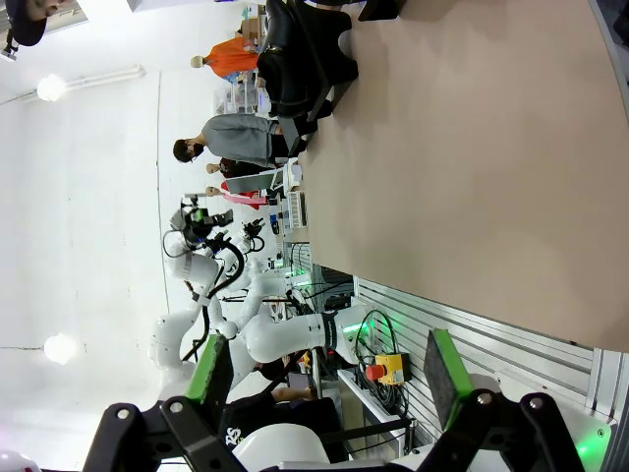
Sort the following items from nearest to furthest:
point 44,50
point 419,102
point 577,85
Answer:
point 577,85, point 419,102, point 44,50

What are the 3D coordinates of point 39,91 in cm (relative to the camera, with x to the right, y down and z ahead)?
(-274.9, -150.8, 255.3)

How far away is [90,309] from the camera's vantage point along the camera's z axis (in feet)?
13.881

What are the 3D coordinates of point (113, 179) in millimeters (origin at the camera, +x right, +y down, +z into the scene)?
(-2785, -878, 4328)

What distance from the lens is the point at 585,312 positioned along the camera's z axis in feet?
0.643

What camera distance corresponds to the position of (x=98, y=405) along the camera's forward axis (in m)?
4.227

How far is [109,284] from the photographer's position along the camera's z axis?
4325 mm

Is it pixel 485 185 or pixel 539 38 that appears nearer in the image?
pixel 539 38

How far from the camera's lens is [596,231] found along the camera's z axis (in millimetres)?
185

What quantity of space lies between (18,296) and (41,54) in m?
3.415

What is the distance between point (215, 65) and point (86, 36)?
1.933 m

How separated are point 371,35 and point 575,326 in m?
0.537

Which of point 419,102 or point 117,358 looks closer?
point 419,102

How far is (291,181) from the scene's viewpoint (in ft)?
7.908

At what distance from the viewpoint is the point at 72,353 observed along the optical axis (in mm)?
4124

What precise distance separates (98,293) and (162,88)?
3061 millimetres

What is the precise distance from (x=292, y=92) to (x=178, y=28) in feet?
14.692

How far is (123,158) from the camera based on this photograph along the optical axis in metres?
4.372

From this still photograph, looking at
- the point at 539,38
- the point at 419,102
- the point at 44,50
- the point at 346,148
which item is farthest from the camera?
the point at 44,50

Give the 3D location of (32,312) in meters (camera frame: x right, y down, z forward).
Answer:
(-4.072, 0.996, 3.919)

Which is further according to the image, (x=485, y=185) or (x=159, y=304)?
(x=159, y=304)

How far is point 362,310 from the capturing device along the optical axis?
1.134m

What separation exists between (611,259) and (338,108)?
27.68 inches
